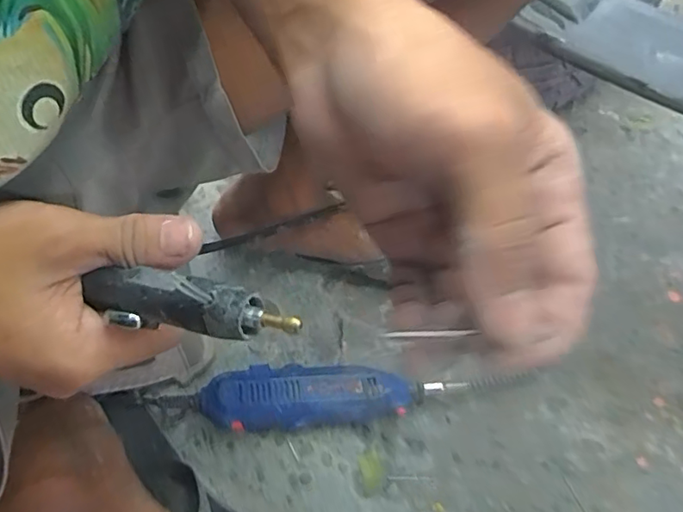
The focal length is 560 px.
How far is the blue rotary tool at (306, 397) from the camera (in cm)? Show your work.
Opposite edges: (195, 397), (416, 397)
Real size across the view ≈ 21.0 cm
Size in the image = 416 − 195 = 221 px
Depth = focal length × real size / size in the image = 560 × 21.0 / 221 = 53.2 cm
